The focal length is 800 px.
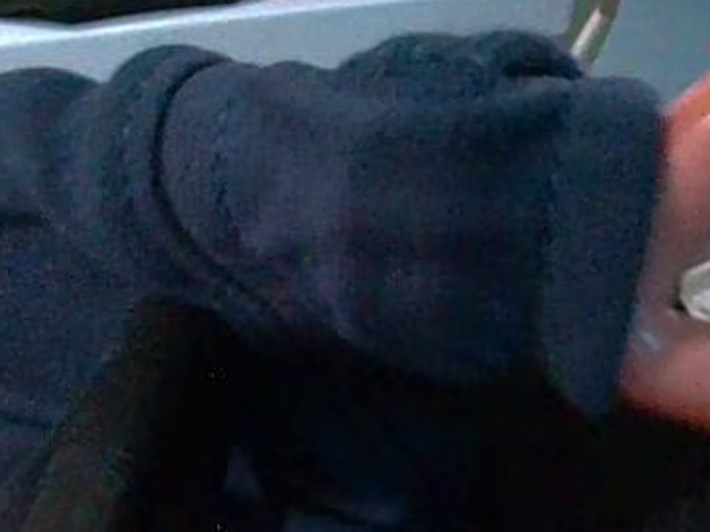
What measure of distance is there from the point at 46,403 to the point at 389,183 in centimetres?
6.7

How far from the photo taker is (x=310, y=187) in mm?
64

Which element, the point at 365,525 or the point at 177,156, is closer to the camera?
the point at 177,156

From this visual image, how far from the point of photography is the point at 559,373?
0.202ft

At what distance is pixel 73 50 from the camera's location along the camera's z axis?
0.417 meters

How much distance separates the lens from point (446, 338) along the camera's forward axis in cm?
6.2

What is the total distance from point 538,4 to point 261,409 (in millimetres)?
586

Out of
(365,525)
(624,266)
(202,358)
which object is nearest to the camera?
(624,266)

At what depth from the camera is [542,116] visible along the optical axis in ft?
0.189

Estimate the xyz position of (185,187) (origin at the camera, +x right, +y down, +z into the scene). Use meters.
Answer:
(-0.016, -0.007, 0.073)

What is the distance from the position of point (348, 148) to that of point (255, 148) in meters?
0.011

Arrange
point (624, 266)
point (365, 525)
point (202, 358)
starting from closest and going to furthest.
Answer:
1. point (624, 266)
2. point (202, 358)
3. point (365, 525)

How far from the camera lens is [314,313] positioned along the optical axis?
7.5cm

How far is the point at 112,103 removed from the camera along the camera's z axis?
0.083 metres

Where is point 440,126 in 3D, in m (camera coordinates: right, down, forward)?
(0.006, -0.010, 0.058)

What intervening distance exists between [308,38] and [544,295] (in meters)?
0.467

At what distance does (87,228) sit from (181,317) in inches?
0.54

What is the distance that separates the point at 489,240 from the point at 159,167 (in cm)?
3.4

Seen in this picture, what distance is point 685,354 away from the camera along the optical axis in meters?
0.061

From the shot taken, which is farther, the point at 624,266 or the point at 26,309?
the point at 26,309

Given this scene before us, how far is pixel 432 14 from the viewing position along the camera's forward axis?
557 millimetres

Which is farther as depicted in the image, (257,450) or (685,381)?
(257,450)

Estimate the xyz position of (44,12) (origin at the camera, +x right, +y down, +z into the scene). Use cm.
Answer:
(-16.7, -13.6, 42.7)
